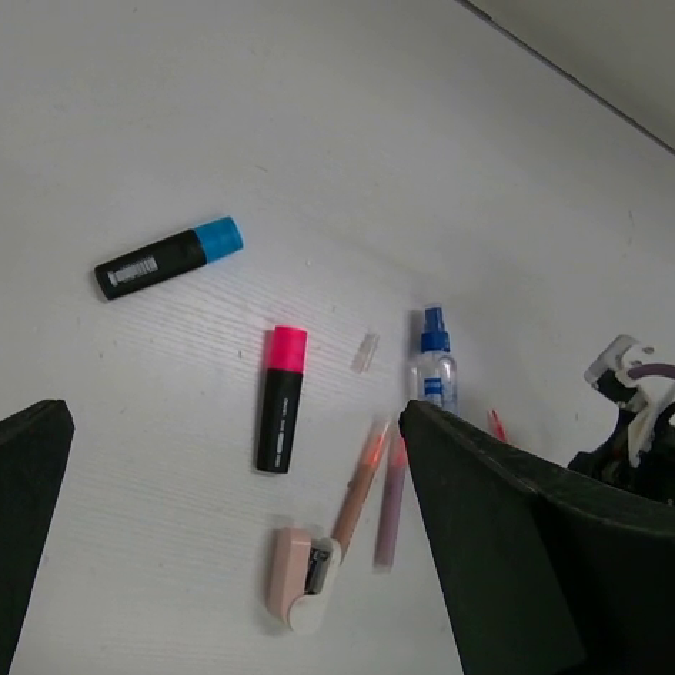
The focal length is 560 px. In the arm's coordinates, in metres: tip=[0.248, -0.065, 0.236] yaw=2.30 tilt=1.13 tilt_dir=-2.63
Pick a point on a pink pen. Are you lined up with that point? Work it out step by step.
Pink pen: pixel (386, 548)
Going straight down, the gripper lands at: (100, 439)
Offset right in the picture ≈ 0.217 m
Offset up in the picture ≈ -0.081 m
Picture right, in the arm's axes = (cos(yaw), sin(yaw)) = (cos(2.30), sin(2.30)) = (-0.666, 0.746)
Picture up, in the arm's axes = (-sin(yaw), cos(yaw)) = (-0.746, -0.666)
Move = offset right * picture right + offset up * picture up = 0.217 * (-0.666, 0.746) + (-0.081) * (-0.746, -0.666) = (-0.084, 0.216) m
Target = tip + move = (0.248, -0.065) + (-0.084, 0.216) = (0.164, 0.151) m
Length of the move = sqrt((-0.084)^2 + 0.216^2) = 0.232 m
Lined up (within 0.02 m)? 0.232 >= 0.02, so no
